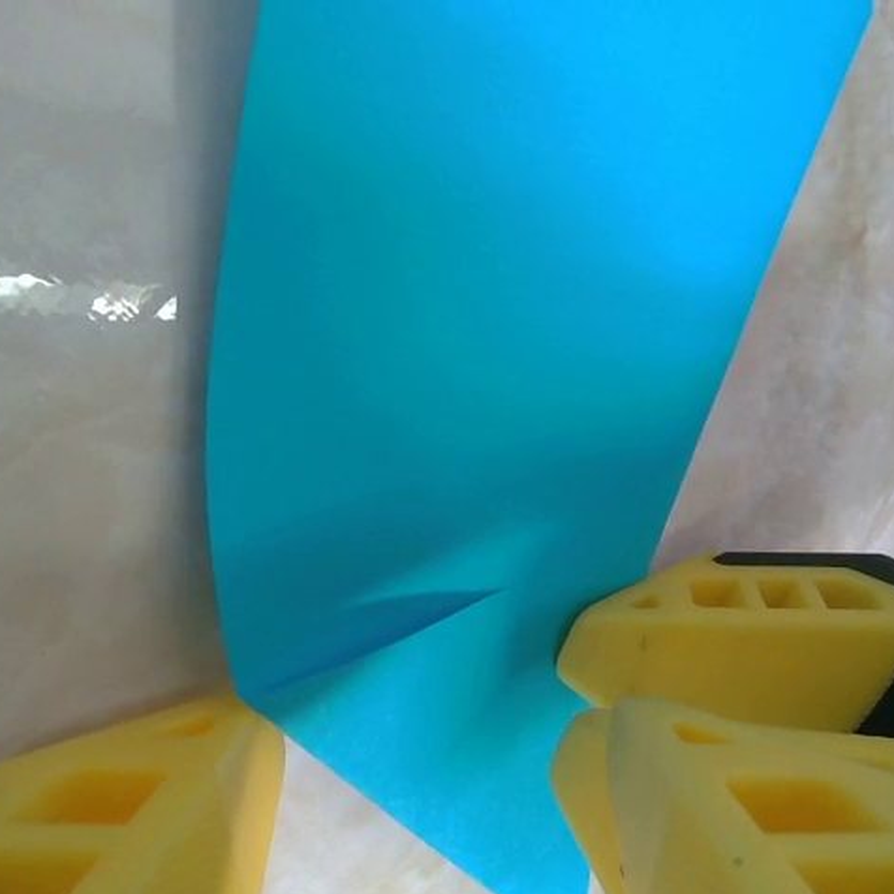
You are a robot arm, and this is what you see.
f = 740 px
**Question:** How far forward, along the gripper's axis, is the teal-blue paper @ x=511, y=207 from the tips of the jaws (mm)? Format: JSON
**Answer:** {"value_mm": 35}

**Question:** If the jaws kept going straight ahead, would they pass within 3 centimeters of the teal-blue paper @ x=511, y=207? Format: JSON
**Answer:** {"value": false}

